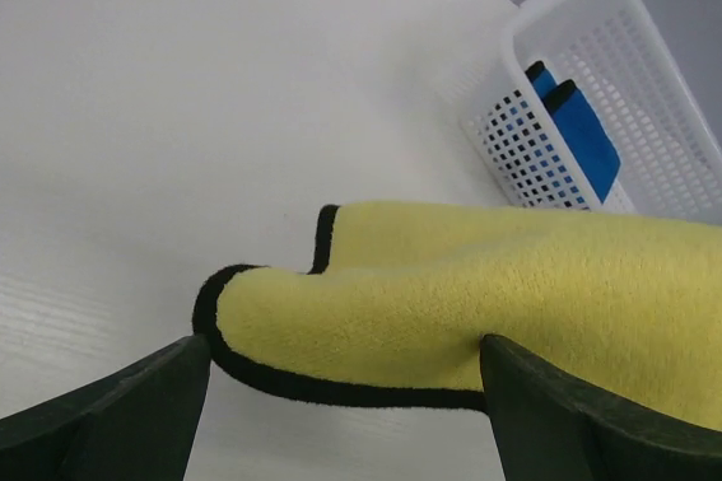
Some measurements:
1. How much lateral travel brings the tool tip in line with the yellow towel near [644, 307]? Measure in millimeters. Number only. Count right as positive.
91
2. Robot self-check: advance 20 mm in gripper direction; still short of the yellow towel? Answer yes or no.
No
